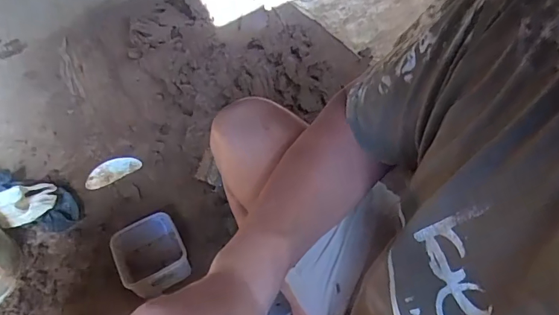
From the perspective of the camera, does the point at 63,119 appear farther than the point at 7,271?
Yes

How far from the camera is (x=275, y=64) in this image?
1028 mm

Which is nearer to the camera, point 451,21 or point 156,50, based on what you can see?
point 451,21

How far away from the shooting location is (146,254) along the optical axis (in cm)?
88.0

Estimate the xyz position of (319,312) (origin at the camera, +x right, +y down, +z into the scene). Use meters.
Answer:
(0.052, 0.204, 0.556)

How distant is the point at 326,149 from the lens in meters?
0.422

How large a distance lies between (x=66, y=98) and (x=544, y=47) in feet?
4.010

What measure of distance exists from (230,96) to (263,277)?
2.423 ft

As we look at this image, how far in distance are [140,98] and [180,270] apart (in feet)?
1.708

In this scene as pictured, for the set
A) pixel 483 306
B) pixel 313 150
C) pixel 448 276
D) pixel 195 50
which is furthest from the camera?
pixel 195 50

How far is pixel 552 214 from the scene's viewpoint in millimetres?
205

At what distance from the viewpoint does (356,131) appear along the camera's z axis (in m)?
0.399

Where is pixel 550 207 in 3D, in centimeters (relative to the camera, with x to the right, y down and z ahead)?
(12.9, 2.4, 20.7)

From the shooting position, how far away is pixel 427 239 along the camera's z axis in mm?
288

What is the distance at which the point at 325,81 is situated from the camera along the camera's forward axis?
103.5 centimetres

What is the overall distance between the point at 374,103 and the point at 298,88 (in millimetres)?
615

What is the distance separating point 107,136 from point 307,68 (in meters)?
0.550

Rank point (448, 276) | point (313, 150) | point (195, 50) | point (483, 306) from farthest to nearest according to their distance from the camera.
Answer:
point (195, 50)
point (313, 150)
point (448, 276)
point (483, 306)

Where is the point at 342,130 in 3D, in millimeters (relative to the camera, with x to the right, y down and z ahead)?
(63, -27, 426)

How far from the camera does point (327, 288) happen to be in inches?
21.43

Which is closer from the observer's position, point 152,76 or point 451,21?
point 451,21

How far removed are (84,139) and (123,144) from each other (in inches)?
4.62

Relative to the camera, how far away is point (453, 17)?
29.0 centimetres
